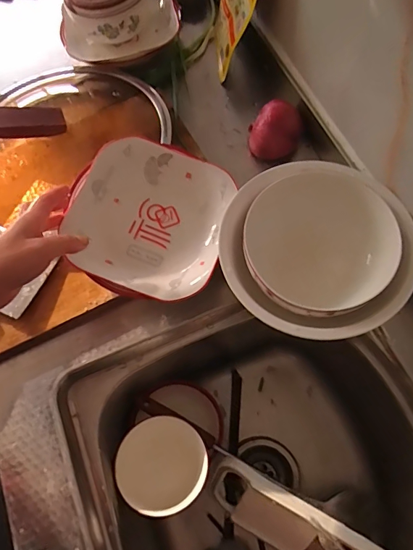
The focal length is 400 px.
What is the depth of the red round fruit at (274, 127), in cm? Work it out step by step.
Edges: (274, 99), (274, 163)
Actual size ≈ 9.6 cm
Size in the image = 163 - 99 = 64 px
Distance from the camera = focal length · actual size / size in the image = 400 · 9.6 / 64 = 60.0 cm
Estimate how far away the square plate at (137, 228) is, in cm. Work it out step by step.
Edges: (67, 206), (218, 255)
Actual size ≈ 20.1 cm
Size in the image = √((218 - 67)² + (255 - 206)²) = 159 px
Distance from the camera = focal length · actual size / size in the image = 400 · 20.1 / 159 = 50.6 cm
